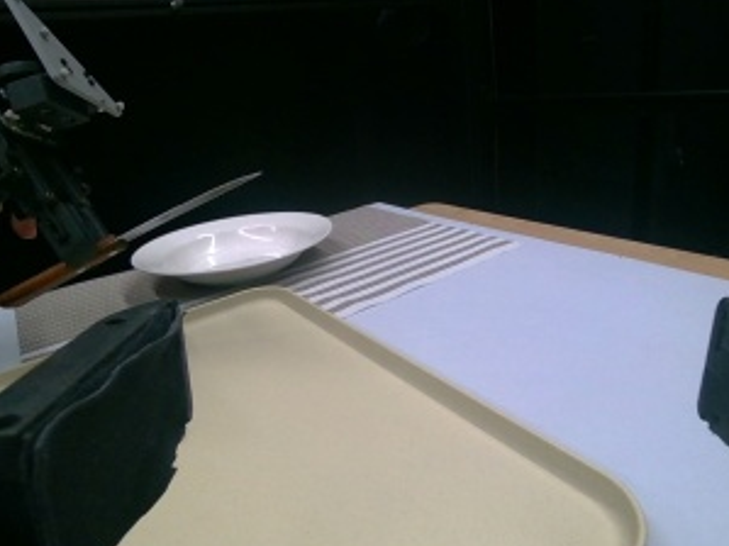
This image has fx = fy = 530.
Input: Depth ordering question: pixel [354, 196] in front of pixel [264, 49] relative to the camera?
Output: no
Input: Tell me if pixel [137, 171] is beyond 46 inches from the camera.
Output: no
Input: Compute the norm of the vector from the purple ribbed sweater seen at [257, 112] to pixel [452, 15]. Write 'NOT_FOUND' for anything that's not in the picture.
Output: NOT_FOUND
